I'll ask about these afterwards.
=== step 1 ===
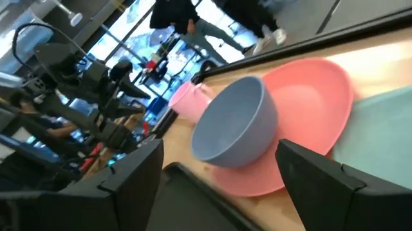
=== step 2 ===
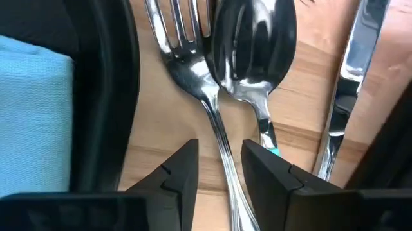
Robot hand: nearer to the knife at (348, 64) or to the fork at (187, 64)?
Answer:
the fork
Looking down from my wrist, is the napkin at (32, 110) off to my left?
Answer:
yep
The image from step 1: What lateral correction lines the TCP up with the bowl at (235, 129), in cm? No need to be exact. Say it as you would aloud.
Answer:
right: four centimetres
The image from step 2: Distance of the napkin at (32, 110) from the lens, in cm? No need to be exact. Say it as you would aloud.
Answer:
eight centimetres
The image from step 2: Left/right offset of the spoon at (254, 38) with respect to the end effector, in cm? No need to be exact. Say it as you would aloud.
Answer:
right: one centimetre
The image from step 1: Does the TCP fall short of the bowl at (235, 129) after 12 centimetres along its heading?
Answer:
yep
